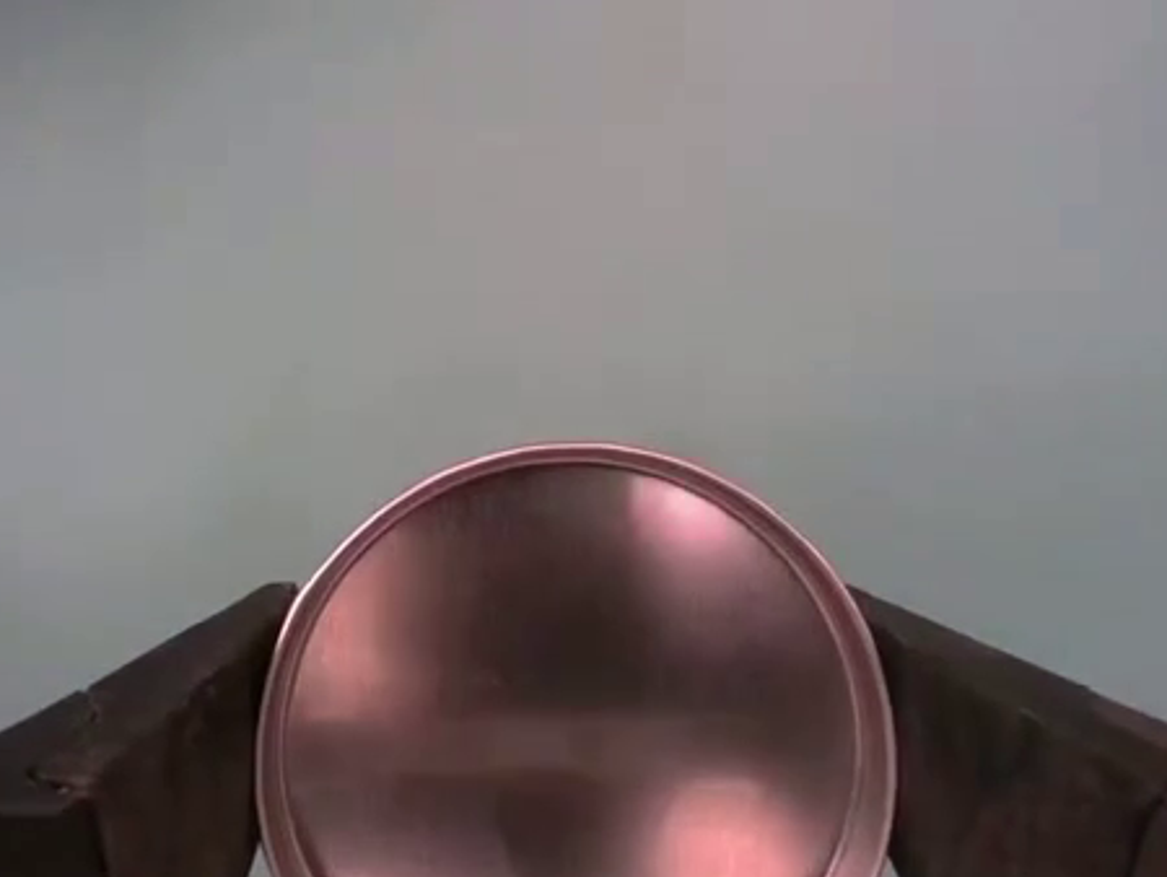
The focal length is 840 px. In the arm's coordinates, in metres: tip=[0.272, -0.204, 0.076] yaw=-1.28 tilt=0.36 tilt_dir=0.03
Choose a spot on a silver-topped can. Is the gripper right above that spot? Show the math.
Silver-topped can: at (574, 699)
Going straight down, the gripper lands at: (562, 621)
Error right in the image ≈ -0.001 m
Error up in the image ≈ -0.005 m
Image right, in the arm's axes = (cos(yaw), sin(yaw)) = (cos(-1.28), sin(-1.28)) = (0.287, -0.958)
Image up, in the arm's axes = (-sin(yaw), cos(yaw)) = (0.958, 0.287)
Move = error right × image right + error up × image up = -0.001 × (0.287, -0.958) + (-0.005) × (0.958, 0.287) = (-0.005, 0.000) m
New position = tip + move = (0.272, -0.204) + (-0.005, 0.000) = (0.267, -0.204) m
Length of the move = √((-0.005)² + 0.000²) = 0.005 m
Lined up (within 0.02 m)? 0.005 < 0.02, so yes
